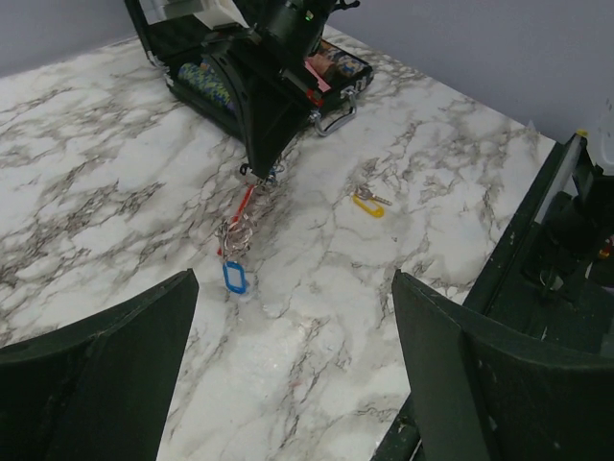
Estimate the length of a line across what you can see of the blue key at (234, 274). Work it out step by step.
Physical size ≈ 3.6 cm
Edge pixels: (232, 261), (237, 293)
Apparent size = √((237 - 232)² + (293 - 261)²) = 32 px
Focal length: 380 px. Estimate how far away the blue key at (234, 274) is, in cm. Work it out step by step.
Depth = focal length · physical size / apparent size = 380 · 3.6 / 32 = 42.8 cm
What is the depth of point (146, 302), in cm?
10.9
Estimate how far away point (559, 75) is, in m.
0.655
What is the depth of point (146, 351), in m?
0.105
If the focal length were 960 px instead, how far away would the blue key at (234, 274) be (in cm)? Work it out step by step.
Depth = focal length · physical size / apparent size = 960 · 3.6 / 32 = 108.0 cm
